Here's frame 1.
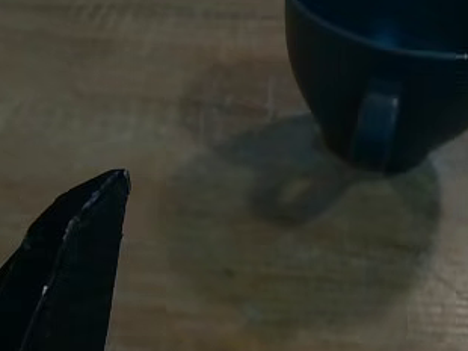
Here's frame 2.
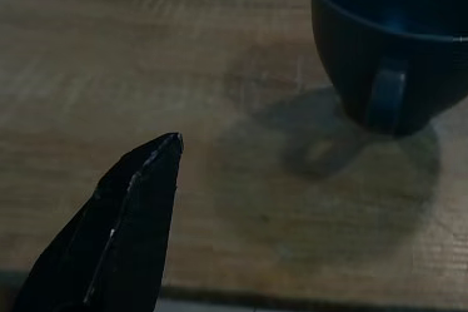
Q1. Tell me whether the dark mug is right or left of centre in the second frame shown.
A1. Right.

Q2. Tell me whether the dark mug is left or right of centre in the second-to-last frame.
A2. Right.

